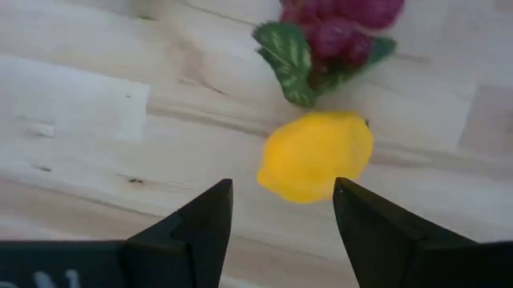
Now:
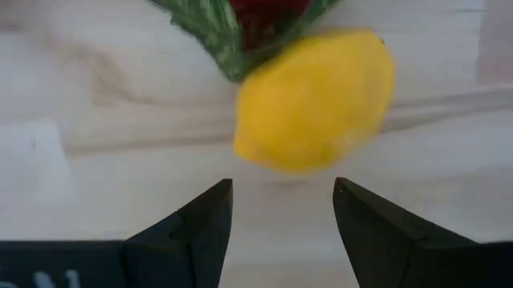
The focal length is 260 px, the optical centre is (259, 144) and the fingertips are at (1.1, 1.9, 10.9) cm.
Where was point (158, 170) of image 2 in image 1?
[210, 142]
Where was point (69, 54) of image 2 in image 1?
[174, 43]
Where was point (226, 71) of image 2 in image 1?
[286, 92]
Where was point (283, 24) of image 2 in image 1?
[335, 69]
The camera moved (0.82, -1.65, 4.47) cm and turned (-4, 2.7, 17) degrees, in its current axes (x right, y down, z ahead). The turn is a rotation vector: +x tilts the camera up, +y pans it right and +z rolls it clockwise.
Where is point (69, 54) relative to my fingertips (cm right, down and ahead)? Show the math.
Match in image 1: (174, 43)
Lens distortion: small
Corrected for the turn = (174, 43) rotated by (4, -2.7, -17) degrees = (128, 52)
Shift in x = 128 - 69 = 59 px
Pixels from centre = 128 - 259 = -131 px
Depth = (focal length * move right - pixels from centre * move ahead) / shift = (260 * 0.82 - (-131) * 4.47) / 59 = (213.2 - (-585.57)) / 59 = 798.77 / 59 = 13.5 cm
Right of the camera: about -10.1 cm
Down from the camera: about -4.8 cm
From the fingertips = (right, down, depth) - fingertips = (-10.1, -4.8, 13.5) - (1.1, 1.9, 10.9) = (-11.2, -6.7, 2.6) cm
Between the fingers? no
